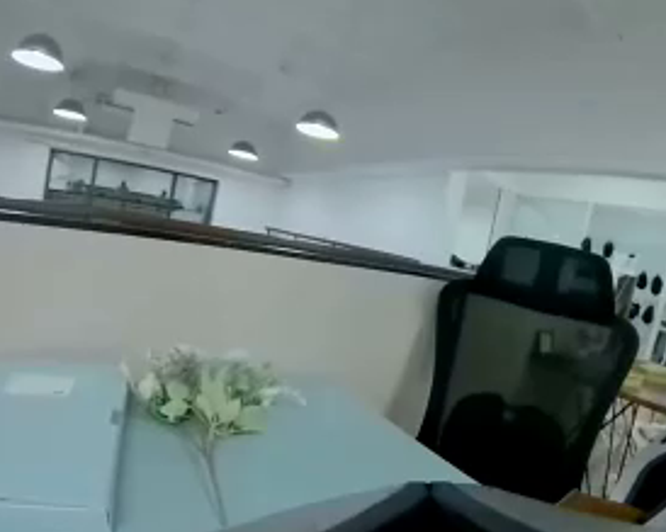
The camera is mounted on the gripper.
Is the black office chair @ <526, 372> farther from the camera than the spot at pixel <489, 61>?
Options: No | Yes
No

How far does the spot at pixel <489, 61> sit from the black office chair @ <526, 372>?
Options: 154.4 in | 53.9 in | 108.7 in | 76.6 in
154.4 in

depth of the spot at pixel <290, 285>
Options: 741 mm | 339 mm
741 mm

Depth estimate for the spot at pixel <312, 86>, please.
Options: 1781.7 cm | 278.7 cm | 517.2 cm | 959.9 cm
517.2 cm

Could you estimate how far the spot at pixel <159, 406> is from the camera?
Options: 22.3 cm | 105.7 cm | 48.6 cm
48.6 cm

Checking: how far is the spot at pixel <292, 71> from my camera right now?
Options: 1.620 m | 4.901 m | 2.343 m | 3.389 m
4.901 m

